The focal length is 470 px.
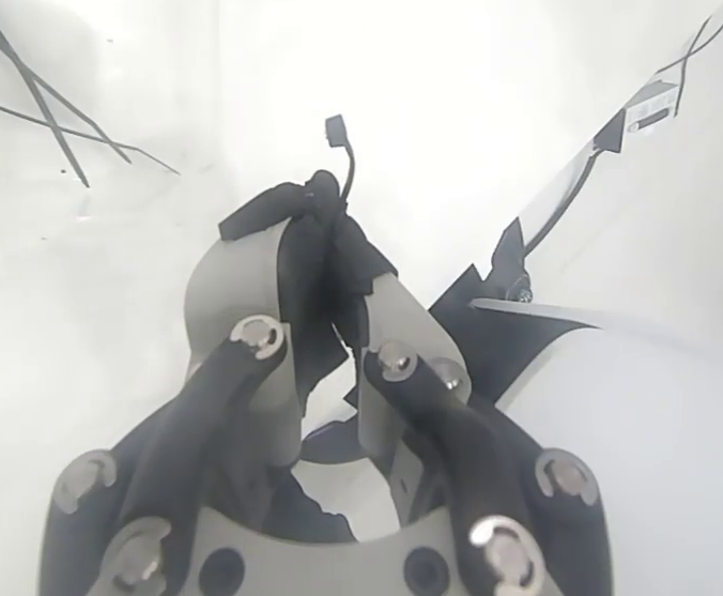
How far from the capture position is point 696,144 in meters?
1.72

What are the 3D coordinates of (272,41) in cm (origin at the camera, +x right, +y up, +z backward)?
(-3.8, 10.8, -18.4)

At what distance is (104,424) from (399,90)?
0.22 metres

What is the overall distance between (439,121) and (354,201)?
64 millimetres

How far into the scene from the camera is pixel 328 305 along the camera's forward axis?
0.12 m

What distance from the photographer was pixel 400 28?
0.694ft

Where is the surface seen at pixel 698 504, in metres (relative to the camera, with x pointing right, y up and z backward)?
(0.163, -0.097, -0.259)

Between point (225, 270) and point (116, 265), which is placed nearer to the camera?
point (225, 270)

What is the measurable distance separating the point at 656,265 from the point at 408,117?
207.5 cm

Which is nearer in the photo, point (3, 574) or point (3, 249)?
point (3, 249)

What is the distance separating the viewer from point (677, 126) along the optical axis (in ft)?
5.26

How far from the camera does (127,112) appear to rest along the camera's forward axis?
0.556 feet

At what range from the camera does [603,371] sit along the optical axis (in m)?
0.33

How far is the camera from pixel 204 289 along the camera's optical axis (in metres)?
0.11

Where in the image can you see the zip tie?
(337, 133)

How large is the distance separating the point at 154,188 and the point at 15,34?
0.226 feet

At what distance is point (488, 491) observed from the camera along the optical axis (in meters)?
0.07

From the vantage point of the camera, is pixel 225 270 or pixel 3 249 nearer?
pixel 225 270
